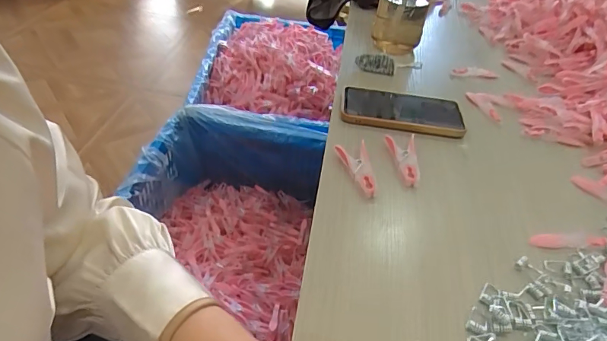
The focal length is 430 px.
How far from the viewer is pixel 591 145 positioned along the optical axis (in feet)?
1.799

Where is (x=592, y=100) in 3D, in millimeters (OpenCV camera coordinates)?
(406, -98, 603)

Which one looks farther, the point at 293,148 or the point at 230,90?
the point at 230,90

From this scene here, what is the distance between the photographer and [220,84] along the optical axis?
1.228 metres

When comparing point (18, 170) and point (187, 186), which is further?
point (187, 186)

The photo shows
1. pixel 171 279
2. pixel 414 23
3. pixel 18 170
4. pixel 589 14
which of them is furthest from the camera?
pixel 589 14

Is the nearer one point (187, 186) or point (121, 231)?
point (121, 231)

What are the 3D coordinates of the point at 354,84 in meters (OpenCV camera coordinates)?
(0.069, -0.118, 0.586)

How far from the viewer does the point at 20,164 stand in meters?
0.231

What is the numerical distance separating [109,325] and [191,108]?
2.658 ft

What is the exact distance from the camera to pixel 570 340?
0.324 metres

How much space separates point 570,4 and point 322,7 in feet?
1.527

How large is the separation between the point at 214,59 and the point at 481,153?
0.968 m

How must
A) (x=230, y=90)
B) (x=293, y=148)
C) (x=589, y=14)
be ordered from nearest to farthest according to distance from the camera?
1. (x=589, y=14)
2. (x=293, y=148)
3. (x=230, y=90)

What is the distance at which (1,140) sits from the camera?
226mm

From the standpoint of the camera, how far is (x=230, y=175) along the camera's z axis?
115.7cm

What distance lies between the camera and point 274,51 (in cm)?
132.2

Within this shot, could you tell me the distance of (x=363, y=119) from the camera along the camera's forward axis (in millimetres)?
532

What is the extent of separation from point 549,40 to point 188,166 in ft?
2.767

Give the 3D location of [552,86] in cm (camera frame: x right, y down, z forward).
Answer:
(37.5, -12.7, 64.7)

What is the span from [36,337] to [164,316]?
0.073 m

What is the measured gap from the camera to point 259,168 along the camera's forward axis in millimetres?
1153

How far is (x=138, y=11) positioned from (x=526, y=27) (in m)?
2.303
